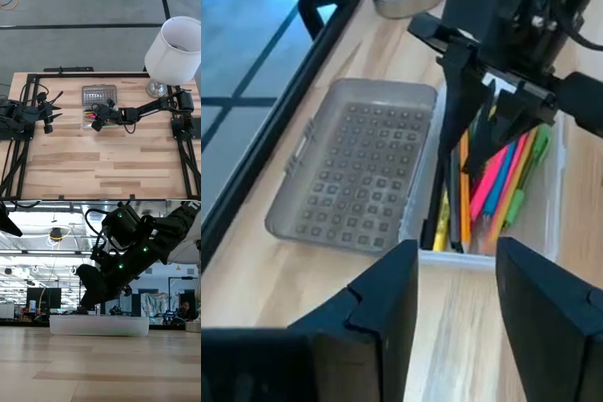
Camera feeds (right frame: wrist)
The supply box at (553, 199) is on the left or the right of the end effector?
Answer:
right
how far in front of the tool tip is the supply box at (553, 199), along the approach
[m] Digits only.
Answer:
0.240
